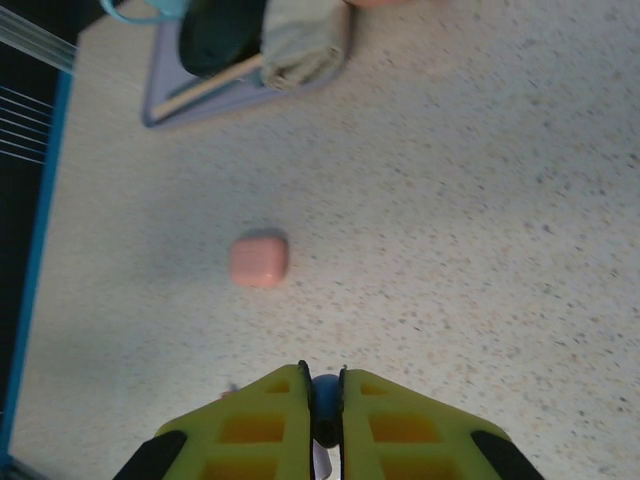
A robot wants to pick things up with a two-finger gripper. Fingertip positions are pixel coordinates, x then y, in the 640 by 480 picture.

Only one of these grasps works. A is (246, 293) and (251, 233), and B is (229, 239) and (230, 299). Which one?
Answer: A

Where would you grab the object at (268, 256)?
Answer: [[260, 298], [264, 227]]

